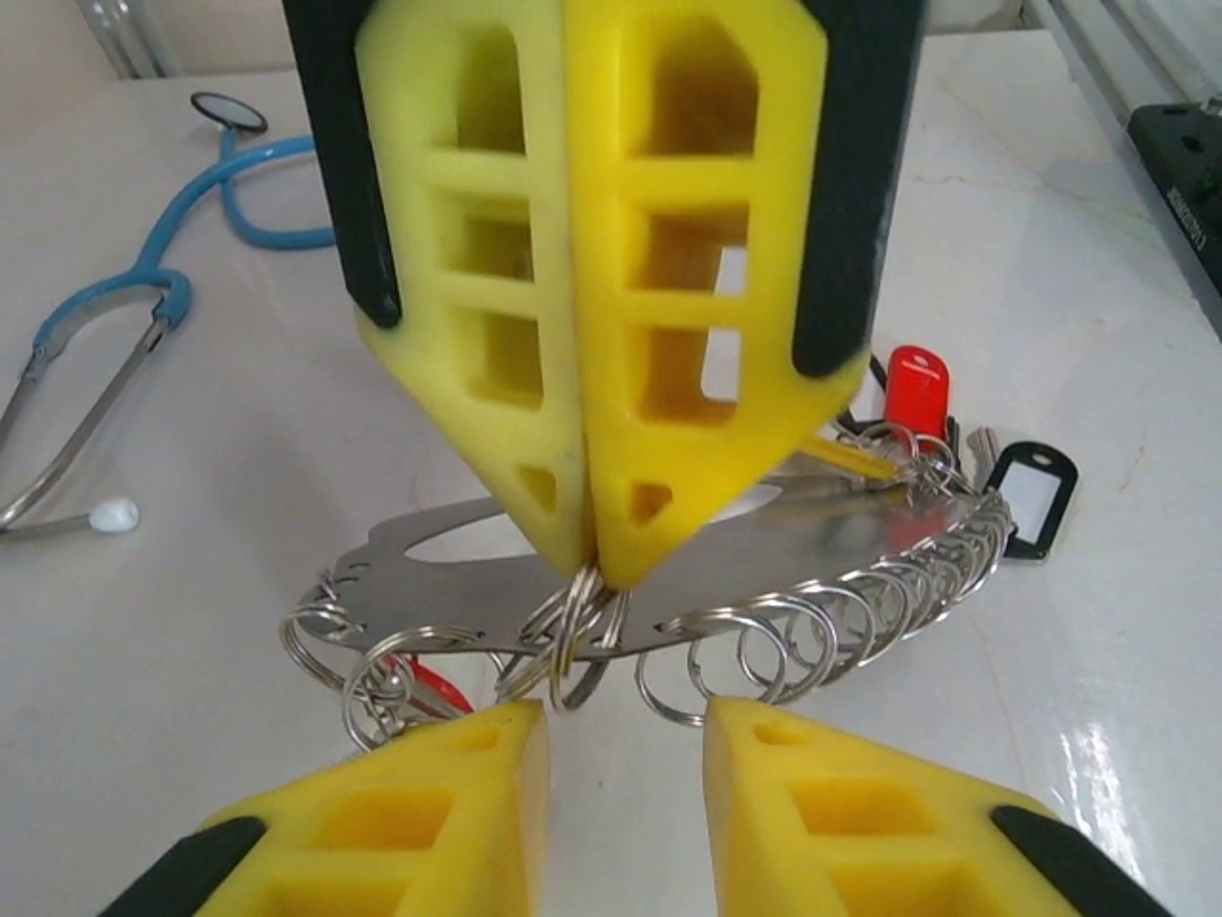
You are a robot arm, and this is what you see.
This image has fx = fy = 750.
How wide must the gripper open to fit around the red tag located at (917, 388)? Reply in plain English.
Around 0.021 m across.
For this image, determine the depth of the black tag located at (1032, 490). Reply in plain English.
Close to 0.222 m.
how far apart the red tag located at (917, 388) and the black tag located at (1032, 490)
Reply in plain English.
I get 0.047 m.
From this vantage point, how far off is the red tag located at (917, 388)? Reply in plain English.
I'd estimate 0.244 m.
